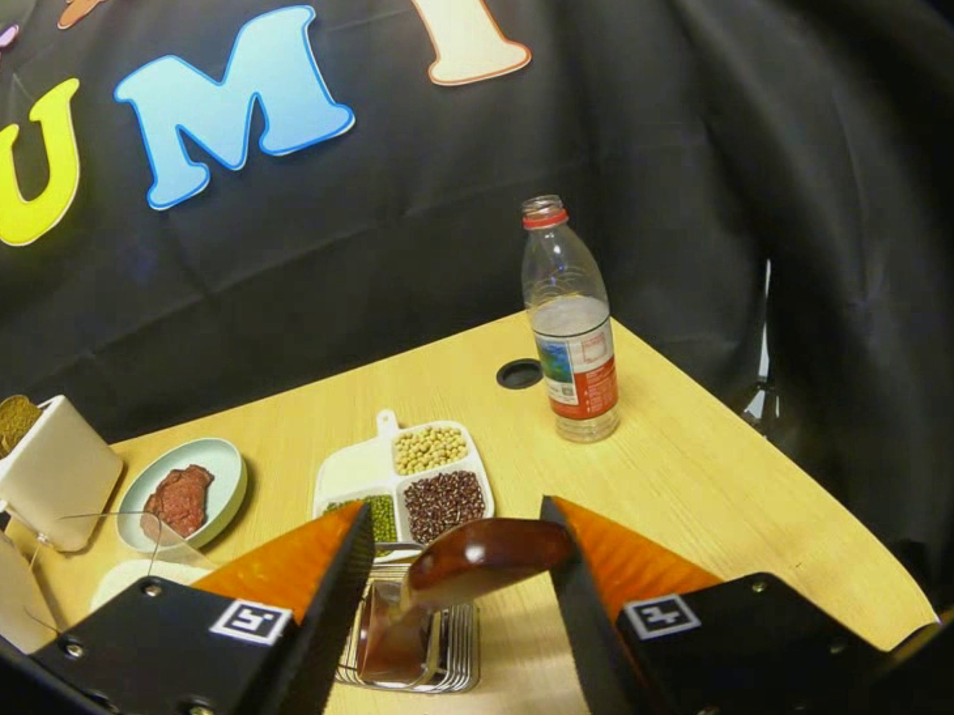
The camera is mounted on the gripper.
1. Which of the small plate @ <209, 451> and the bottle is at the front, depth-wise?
bottle
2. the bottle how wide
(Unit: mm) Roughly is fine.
55
